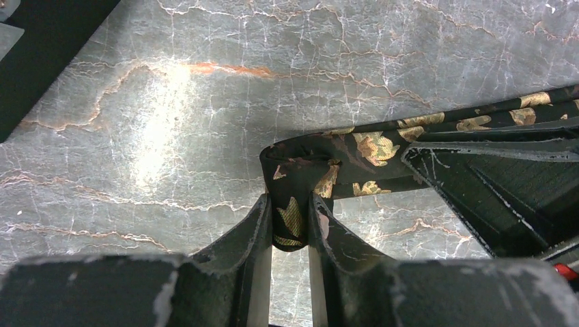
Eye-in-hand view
Q1. Who's closer to the camera, point (123, 180) or point (164, 283)?
A1. It looks like point (164, 283) is nearer.

Q2. Along the viewing direction, how far away is point (389, 122), in inches?
A2. Somewhere near 7.8 in.

Q3. Is the separation between point (176, 142) and the camera under 4 in?
A3. no

Q4. So how far away from us is point (229, 189) in this picture, in inches?
A4. 7.4 in.

